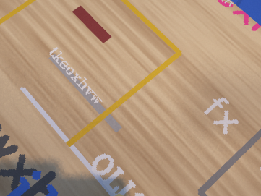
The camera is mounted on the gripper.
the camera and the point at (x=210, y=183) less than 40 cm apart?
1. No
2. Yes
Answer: 2
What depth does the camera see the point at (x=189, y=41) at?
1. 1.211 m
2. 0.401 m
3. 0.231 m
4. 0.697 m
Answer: 3
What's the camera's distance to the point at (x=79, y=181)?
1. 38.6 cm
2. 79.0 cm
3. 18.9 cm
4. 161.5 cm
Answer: 3
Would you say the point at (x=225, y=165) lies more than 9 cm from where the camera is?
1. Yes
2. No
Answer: 1
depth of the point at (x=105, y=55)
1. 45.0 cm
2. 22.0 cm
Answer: 2
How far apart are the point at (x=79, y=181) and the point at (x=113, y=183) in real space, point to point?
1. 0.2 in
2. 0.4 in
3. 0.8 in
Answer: 3
